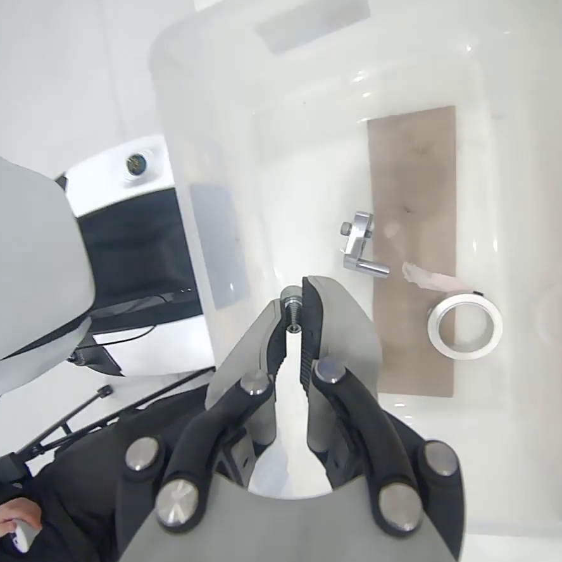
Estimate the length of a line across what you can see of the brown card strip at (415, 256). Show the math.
Real size ~ 21.3 cm
Endpoints: (410, 113), (421, 395)
Size in the image = sqrt((421 - 410)**2 + (395 - 113)**2) = 282 px
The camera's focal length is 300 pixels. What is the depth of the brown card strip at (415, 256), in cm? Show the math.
Depth = focal length * real size / size in the image = 300 * 21.3 / 282 = 22.7 cm
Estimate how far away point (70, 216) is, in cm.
28.3
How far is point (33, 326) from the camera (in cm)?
24.6
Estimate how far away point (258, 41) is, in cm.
17.4
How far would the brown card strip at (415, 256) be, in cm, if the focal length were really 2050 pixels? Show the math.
Depth = focal length * real size / size in the image = 2050 * 21.3 / 282 = 154.8 cm
